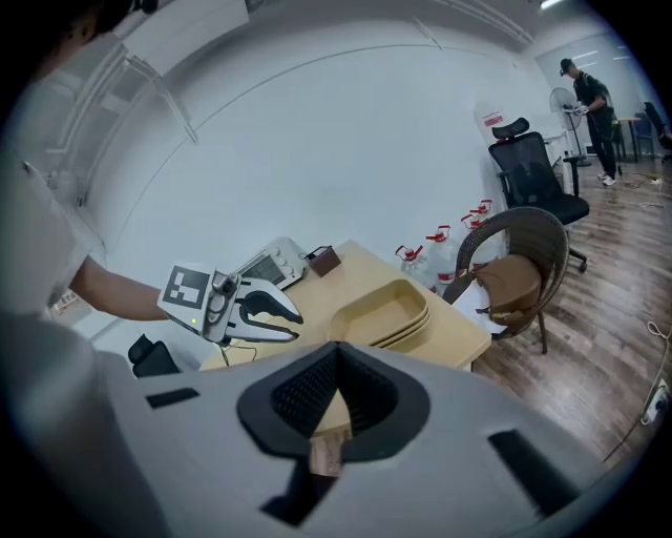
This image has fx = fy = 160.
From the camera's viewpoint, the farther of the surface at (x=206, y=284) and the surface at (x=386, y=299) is the surface at (x=386, y=299).
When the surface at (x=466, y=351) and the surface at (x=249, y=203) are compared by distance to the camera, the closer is the surface at (x=466, y=351).
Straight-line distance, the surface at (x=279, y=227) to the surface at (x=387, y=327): 956mm.
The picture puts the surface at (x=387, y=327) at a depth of 274mm.
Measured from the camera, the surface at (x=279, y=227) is 1017mm away.
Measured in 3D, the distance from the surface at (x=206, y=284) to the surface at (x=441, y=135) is 1676mm.
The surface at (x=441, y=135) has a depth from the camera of 941mm.
